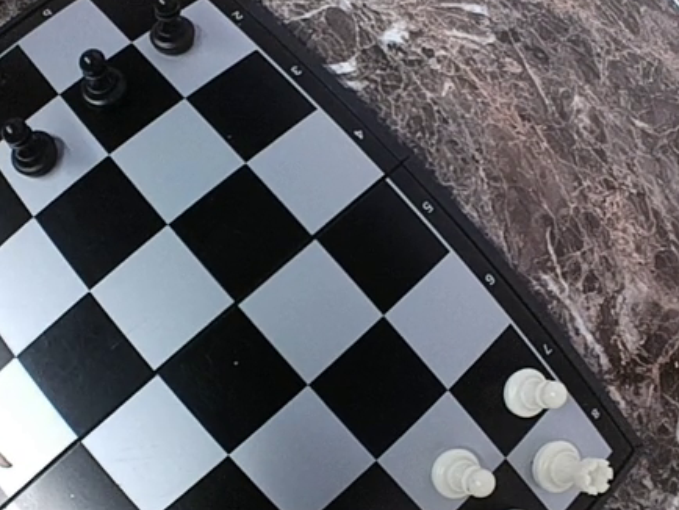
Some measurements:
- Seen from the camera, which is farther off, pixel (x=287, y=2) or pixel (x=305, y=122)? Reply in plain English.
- Of pixel (x=287, y=2) and pixel (x=305, y=122), the more distant from the viewpoint is pixel (x=287, y=2).
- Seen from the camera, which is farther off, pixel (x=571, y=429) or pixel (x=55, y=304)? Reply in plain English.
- Of pixel (x=571, y=429) and pixel (x=55, y=304), the more distant from the viewpoint is pixel (x=571, y=429).
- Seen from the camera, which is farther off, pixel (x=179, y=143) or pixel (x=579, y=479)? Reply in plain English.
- Of pixel (x=179, y=143) and pixel (x=579, y=479), the more distant from the viewpoint is pixel (x=179, y=143).
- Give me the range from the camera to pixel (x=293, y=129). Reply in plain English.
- The distance from the camera to pixel (x=293, y=129) is 6.8 inches.
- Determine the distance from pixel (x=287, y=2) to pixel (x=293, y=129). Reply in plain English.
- distance from pixel (x=287, y=2) to pixel (x=293, y=129) is roughly 2.7 inches
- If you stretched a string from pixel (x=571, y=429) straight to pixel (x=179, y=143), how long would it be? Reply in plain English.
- Between pixel (x=571, y=429) and pixel (x=179, y=143), the distance is 6.4 inches.
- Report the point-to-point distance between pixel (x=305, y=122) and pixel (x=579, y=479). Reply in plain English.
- In the real scene, pixel (x=305, y=122) and pixel (x=579, y=479) are separated by 5.6 inches, point to point.
